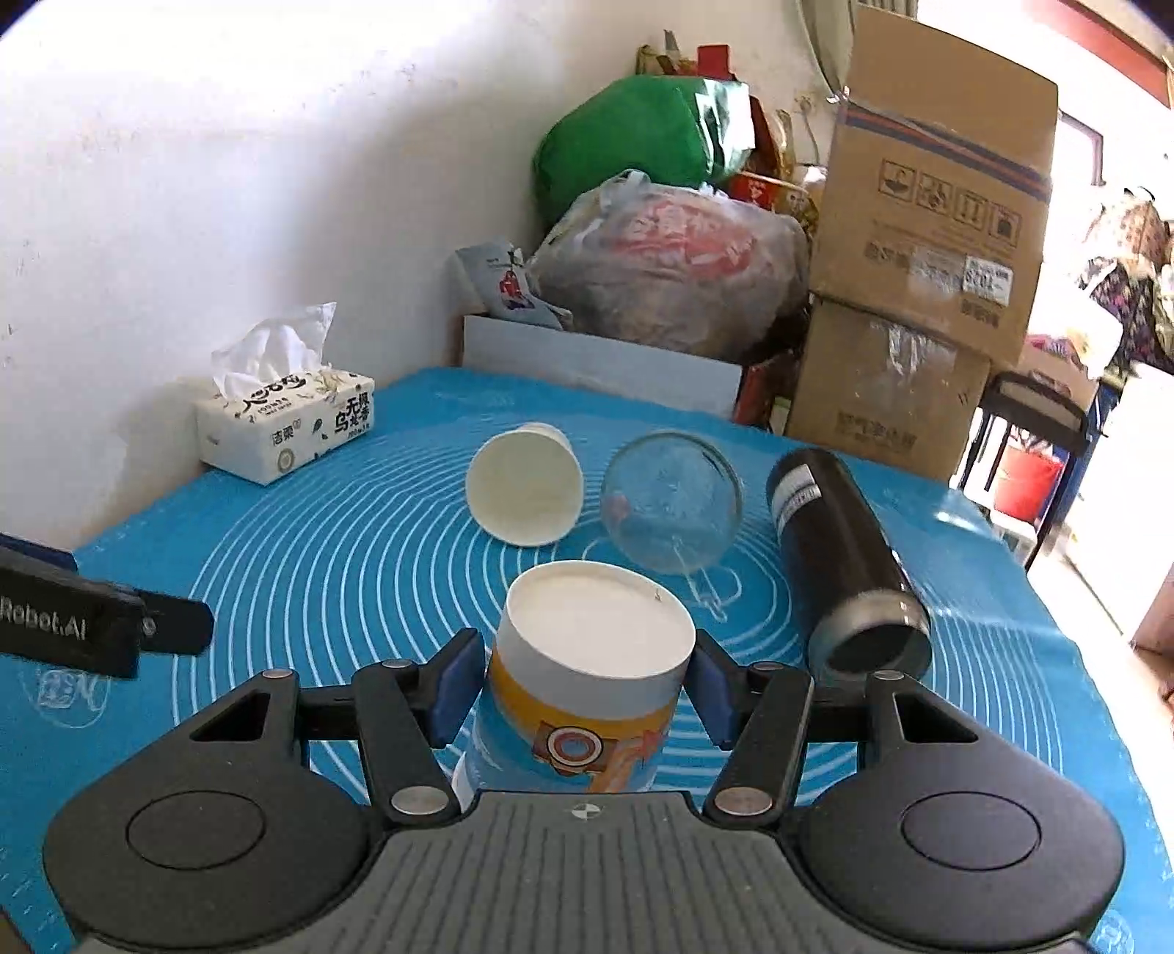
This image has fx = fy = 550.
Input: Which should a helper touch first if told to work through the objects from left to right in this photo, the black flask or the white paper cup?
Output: the white paper cup
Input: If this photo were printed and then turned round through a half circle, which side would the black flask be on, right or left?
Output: left
